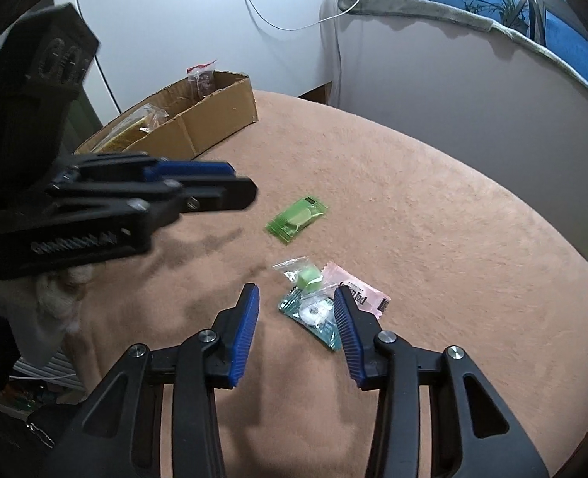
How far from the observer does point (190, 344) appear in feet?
0.224

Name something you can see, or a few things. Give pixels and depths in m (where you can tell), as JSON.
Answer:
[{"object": "pink packet", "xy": [363, 293], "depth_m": 0.145}, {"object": "white ring", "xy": [314, 315]}, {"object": "green cube", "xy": [305, 277], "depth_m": 0.151}, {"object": "box", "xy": [199, 114], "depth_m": 0.219}]

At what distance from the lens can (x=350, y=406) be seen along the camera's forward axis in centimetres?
10.9

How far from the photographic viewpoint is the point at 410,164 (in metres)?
0.207

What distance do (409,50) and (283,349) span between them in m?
0.691

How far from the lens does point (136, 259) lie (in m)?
0.180

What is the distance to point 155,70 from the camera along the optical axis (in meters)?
0.295

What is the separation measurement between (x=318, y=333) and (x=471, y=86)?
641 millimetres

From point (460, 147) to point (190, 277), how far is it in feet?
2.301

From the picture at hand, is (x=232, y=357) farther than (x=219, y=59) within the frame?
No

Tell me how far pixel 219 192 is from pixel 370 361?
0.101m

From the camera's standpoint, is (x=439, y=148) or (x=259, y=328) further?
(x=439, y=148)

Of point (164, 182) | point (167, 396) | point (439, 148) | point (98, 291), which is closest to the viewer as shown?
point (164, 182)

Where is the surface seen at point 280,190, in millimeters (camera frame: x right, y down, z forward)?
(-12, -43, 207)

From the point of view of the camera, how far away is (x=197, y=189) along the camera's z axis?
0.109 m

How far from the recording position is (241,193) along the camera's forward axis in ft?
0.416

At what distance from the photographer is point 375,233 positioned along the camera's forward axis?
0.171m

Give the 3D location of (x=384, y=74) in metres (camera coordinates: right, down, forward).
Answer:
(0.259, -0.468, 0.524)
